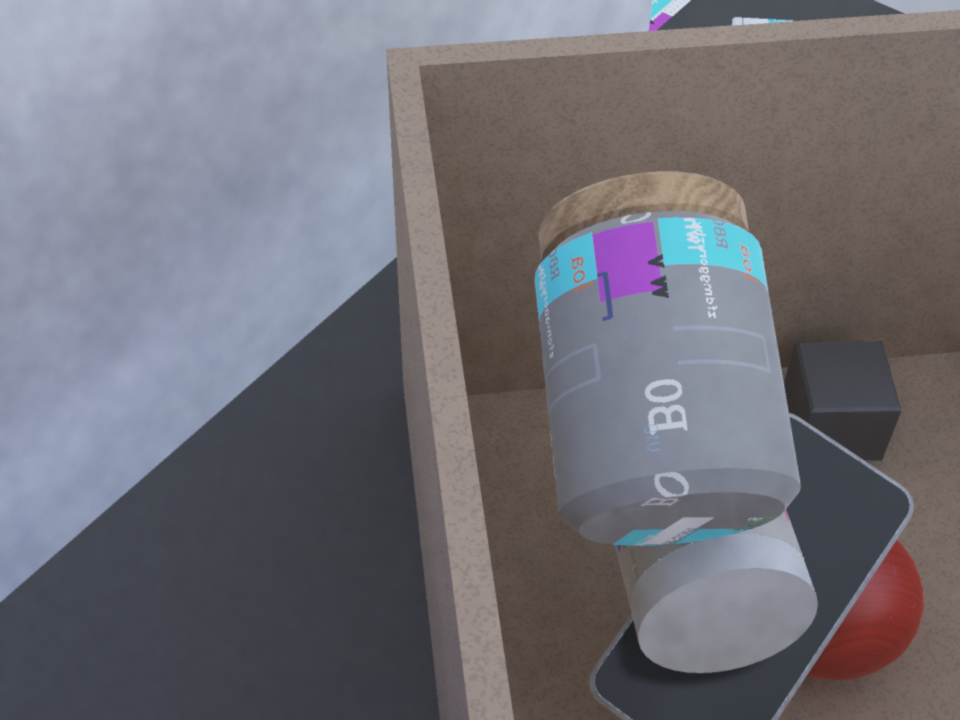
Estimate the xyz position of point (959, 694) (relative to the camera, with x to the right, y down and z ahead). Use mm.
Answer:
(214, 149, 629)

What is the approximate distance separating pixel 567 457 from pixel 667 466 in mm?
39

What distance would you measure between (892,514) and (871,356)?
0.437 feet

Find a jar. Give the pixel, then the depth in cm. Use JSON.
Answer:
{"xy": [661, 363], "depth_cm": 44.4}

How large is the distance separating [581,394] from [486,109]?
0.580 feet

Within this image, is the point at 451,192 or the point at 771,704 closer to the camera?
the point at 771,704

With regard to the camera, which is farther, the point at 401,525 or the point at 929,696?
the point at 401,525

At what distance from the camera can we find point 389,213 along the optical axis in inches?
36.81

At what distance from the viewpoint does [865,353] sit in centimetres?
69.7

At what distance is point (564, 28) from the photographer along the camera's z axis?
1.005 metres

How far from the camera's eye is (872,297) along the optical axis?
711 mm

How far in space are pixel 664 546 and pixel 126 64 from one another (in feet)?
1.147

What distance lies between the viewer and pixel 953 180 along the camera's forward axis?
65.3cm

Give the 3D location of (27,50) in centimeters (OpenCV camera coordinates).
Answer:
(-19.6, -13.4, 61.2)

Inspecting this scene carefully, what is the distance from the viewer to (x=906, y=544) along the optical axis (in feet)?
2.225

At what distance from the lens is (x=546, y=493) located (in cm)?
69.5

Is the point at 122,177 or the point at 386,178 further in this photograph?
the point at 386,178

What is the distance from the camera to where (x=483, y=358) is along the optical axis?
71.2 cm
